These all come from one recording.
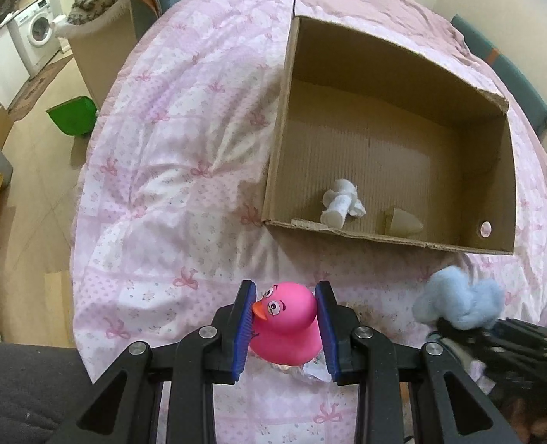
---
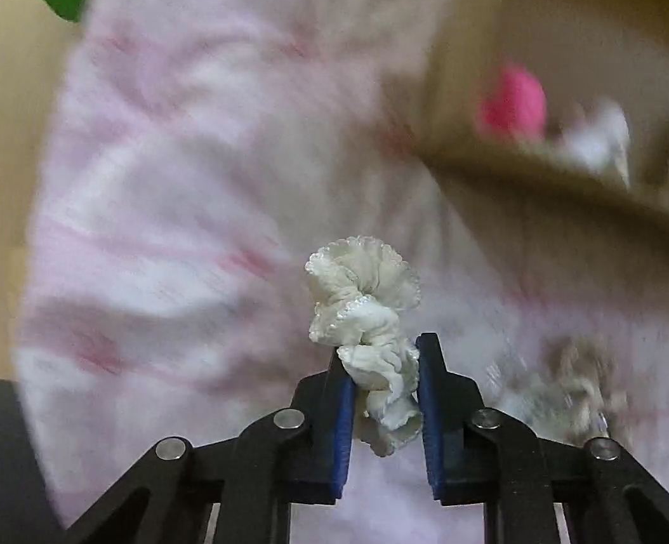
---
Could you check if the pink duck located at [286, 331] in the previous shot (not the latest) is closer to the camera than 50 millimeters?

No

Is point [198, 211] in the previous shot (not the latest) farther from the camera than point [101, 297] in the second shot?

Yes

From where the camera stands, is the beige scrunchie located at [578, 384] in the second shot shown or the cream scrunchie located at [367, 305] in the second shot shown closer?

cream scrunchie

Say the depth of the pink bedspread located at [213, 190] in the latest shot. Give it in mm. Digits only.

165

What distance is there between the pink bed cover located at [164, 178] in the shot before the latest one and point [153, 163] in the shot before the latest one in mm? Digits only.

26

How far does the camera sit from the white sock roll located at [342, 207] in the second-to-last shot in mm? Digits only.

198

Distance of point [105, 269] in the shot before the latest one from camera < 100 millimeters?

No

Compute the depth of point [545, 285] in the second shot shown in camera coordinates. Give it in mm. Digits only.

158

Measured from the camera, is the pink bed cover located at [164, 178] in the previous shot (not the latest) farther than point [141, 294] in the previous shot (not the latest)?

Yes

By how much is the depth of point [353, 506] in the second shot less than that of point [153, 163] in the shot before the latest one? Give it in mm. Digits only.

100

